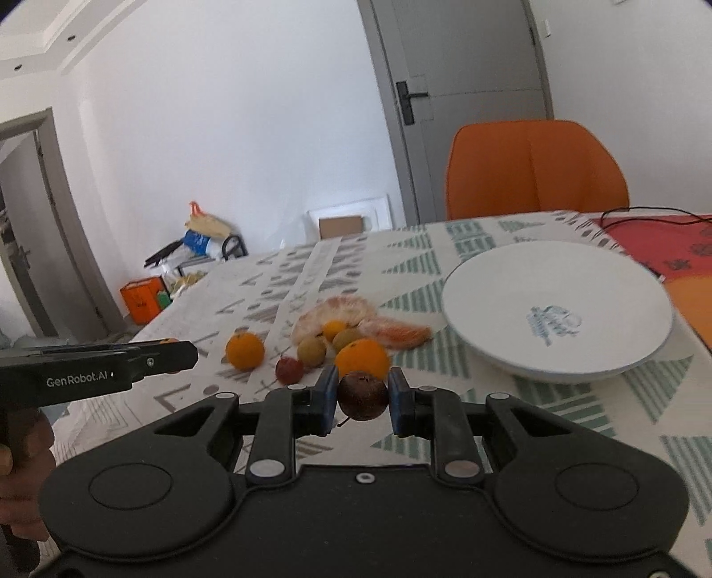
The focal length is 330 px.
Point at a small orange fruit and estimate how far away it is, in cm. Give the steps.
Pixel: (367, 356)
Edges: (336, 357), (390, 360)
Apparent size = √((390 - 336)² + (360 - 357)²) = 54 px
Real size ≈ 4.1 cm
Depth = focal length × real size / apparent size = 330 × 4.1 / 54 = 25.1 cm
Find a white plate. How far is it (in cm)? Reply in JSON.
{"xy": [557, 311], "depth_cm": 26.6}
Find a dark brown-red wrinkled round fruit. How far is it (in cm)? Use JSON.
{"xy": [290, 370], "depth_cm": 27.1}
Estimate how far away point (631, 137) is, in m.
0.751
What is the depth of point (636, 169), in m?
0.782
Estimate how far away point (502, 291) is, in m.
0.302
